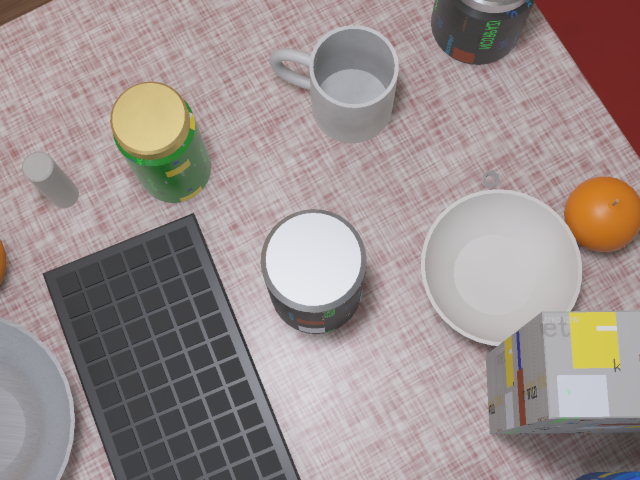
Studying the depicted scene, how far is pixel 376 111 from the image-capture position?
2.387ft

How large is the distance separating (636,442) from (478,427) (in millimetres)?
122

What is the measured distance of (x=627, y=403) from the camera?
1.724ft

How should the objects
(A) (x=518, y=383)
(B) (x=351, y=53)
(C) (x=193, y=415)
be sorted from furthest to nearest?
(B) (x=351, y=53)
(C) (x=193, y=415)
(A) (x=518, y=383)

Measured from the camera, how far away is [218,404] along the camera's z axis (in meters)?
0.716

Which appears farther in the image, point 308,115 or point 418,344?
point 308,115

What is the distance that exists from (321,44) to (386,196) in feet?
0.448

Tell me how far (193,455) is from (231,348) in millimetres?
86

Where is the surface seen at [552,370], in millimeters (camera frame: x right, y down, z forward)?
(132, 74, 531)

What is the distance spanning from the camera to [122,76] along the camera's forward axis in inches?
31.54

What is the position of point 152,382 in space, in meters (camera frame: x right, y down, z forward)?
(-0.129, 0.110, 0.720)

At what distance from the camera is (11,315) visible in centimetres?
75.2

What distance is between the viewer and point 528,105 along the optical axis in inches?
31.10

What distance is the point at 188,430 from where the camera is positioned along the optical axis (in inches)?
28.11

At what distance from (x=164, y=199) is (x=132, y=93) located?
0.117 meters

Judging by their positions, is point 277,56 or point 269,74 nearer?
point 277,56

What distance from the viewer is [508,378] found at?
2.113ft
